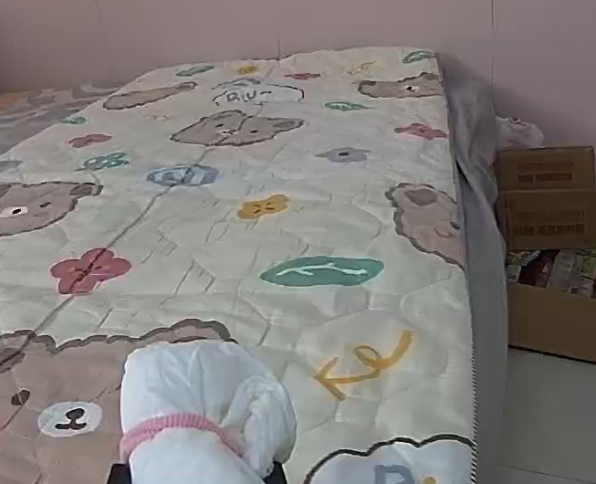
Q: Farther one, pixel column 328, row 162 or pixel column 100, row 331? Use a full sentence.
A: Of pixel column 328, row 162 and pixel column 100, row 331, the one sitting further away is pixel column 328, row 162.
Q: Measure pixel column 265, row 350 to pixel column 376, row 47, straight line. Use a full sentence.
A: The direct distance between pixel column 265, row 350 and pixel column 376, row 47 works out to 1.268 m.
Q: Estimate the camera's range to pixel column 474, row 345. Use a full sentence.
A: From the viewpoint of this photo, pixel column 474, row 345 is 0.440 m away.
